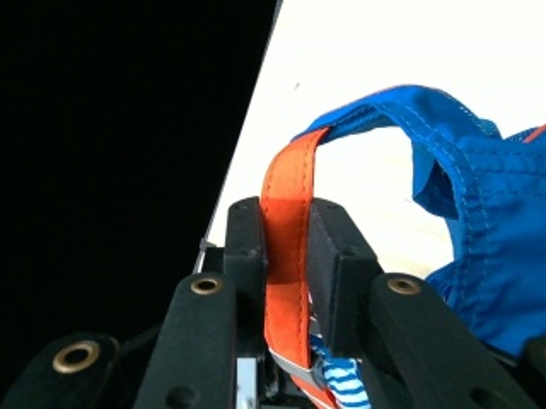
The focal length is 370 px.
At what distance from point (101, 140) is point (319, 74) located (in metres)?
0.799

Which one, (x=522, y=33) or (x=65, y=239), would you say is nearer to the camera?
(x=522, y=33)

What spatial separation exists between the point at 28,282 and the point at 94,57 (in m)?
0.715

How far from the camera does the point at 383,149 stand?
462mm

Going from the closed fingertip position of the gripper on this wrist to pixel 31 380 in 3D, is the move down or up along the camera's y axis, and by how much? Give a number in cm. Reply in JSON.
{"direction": "down", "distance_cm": 1.9}

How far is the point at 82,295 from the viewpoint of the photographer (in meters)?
1.231

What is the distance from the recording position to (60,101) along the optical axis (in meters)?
0.999

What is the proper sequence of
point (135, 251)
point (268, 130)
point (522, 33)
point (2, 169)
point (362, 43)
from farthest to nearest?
point (135, 251) → point (2, 169) → point (268, 130) → point (362, 43) → point (522, 33)

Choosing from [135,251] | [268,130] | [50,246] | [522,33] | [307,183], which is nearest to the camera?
[307,183]

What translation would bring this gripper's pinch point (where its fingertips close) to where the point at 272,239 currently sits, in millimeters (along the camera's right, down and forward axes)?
(-2, 5, 7)

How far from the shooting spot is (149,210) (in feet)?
4.185

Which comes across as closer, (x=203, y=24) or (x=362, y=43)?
(x=362, y=43)

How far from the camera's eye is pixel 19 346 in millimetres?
1158

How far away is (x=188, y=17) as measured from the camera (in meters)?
1.144

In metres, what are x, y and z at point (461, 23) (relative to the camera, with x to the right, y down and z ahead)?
(0.207, -0.201, 0.419)

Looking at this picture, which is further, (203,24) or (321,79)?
(203,24)

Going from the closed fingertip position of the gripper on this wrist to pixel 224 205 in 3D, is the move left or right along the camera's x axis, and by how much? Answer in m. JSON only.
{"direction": "left", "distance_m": 0.091}

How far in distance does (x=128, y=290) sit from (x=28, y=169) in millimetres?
558

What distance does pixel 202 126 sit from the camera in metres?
1.288

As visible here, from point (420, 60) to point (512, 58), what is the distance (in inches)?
3.83

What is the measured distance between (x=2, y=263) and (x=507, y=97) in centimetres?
125.3

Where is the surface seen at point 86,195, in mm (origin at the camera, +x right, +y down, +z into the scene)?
(-586, -29, 1126)

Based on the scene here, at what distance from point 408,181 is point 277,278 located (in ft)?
1.141

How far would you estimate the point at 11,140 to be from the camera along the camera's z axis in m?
0.953

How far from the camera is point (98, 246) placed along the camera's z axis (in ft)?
3.957

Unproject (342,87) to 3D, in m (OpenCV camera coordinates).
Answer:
(0.096, -0.164, 0.526)

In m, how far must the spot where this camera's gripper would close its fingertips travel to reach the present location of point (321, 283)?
0.029
